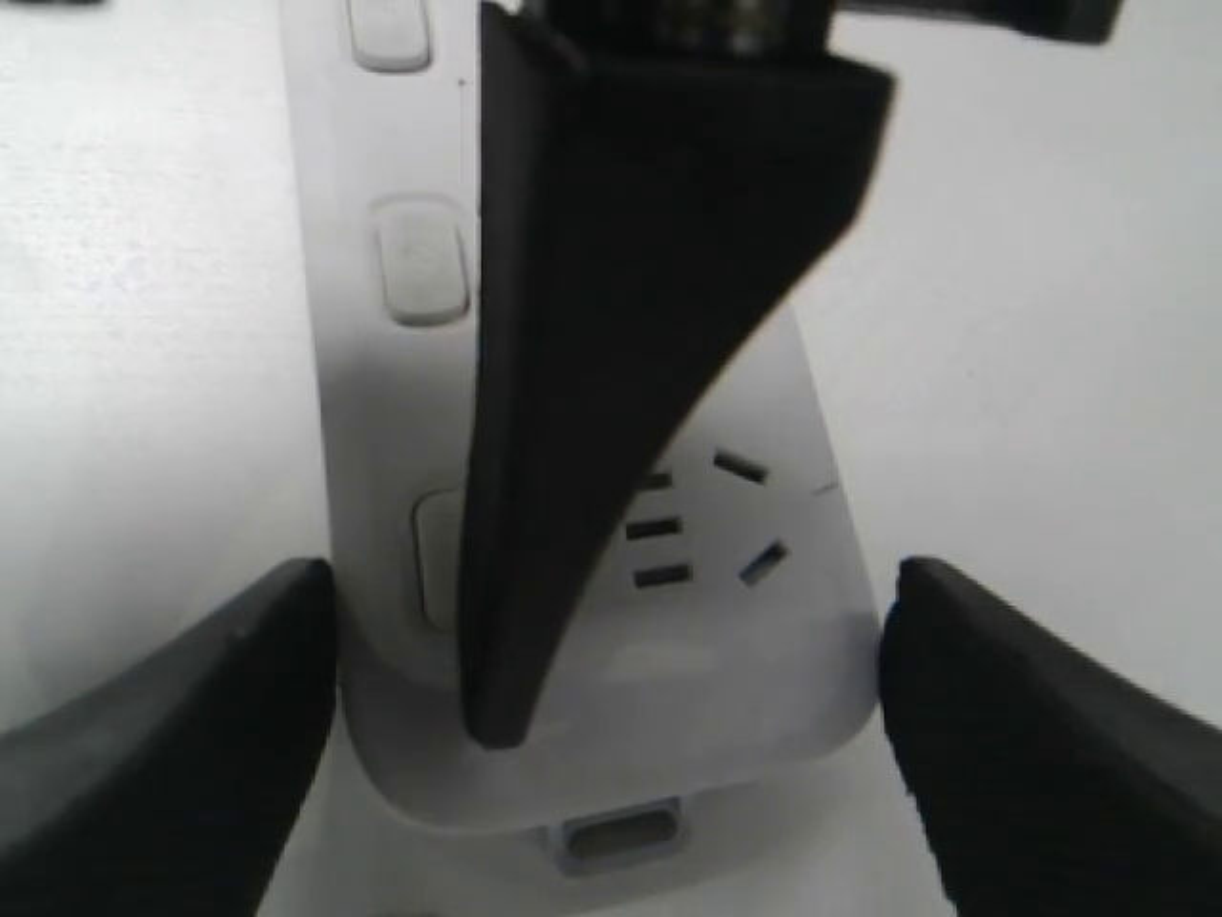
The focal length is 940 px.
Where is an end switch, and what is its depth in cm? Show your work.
Location: (434, 562)
Endpoints: (431, 624), (438, 493)
Size in the image = √((438 - 431)² + (624 - 493)²) = 131 px
True size ≈ 1.6 cm
Distance from the camera = focal length × true size / size in the image = 940 × 1.6 / 131 = 11.5 cm
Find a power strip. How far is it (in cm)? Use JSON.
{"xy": [764, 652], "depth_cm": 11.7}
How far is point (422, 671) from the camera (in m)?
0.110
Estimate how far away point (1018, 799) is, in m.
0.070
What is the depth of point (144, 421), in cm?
14.4
